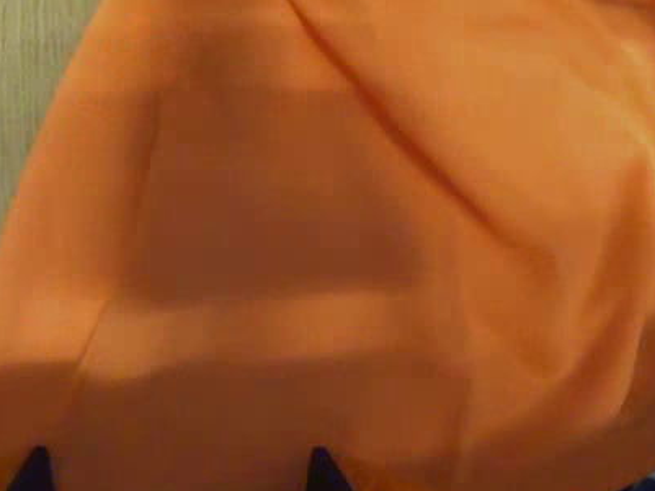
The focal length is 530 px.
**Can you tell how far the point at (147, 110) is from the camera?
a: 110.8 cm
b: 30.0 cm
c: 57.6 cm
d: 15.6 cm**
d

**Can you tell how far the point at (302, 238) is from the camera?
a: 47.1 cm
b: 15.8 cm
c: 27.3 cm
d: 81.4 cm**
b

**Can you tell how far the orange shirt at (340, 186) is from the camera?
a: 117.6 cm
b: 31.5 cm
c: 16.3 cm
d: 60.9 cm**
c

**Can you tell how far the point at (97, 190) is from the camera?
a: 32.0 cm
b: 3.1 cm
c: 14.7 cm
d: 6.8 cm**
c

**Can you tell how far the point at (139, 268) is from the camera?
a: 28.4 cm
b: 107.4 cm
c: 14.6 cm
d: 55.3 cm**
c

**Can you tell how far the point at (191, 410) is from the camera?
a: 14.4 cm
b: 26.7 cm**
a

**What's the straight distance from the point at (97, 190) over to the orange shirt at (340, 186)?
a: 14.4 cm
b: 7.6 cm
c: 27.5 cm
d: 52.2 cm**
b

